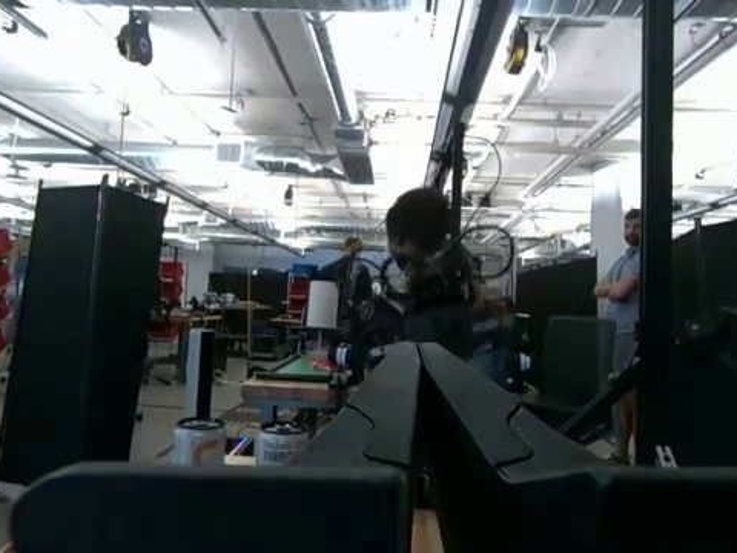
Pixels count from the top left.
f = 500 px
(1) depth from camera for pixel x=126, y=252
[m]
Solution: 3.06 meters
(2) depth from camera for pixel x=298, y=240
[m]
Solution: 5.52 meters
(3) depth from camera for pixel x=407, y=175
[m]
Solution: 5.40 meters
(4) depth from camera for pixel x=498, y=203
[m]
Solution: 5.18 meters
